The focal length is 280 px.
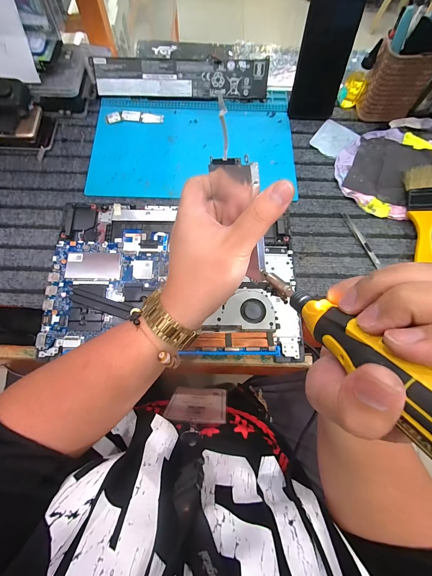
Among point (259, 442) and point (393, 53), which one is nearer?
point (259, 442)

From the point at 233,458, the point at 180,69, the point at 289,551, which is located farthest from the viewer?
the point at 180,69

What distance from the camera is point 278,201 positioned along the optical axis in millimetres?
214

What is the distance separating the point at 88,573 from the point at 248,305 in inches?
11.57

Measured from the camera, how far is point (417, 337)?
0.405ft

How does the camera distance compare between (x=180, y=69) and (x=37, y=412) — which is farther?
(x=180, y=69)

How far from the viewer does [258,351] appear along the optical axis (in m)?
0.37

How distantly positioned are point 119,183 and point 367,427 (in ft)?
1.52

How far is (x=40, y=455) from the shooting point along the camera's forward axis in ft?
0.78

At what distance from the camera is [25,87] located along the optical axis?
452 millimetres

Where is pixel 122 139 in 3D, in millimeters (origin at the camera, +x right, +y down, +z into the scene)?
(-166, -263, 494)

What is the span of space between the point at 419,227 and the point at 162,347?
43.0cm

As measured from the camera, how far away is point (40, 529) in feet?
0.59

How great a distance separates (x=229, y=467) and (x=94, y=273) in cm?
31.5

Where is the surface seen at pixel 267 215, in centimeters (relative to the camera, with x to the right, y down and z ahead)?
(3.9, -5.5, 21.5)

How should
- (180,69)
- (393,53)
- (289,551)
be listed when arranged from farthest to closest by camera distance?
(180,69) → (393,53) → (289,551)

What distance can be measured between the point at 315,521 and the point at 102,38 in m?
0.77

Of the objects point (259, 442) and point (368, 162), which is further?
point (368, 162)

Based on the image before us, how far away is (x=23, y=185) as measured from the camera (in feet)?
1.49

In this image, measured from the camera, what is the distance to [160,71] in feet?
1.66

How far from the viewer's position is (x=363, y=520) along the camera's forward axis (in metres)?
0.26

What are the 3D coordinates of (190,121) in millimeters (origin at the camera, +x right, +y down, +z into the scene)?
(-47, -304, 513)

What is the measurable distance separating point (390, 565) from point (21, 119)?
733 millimetres
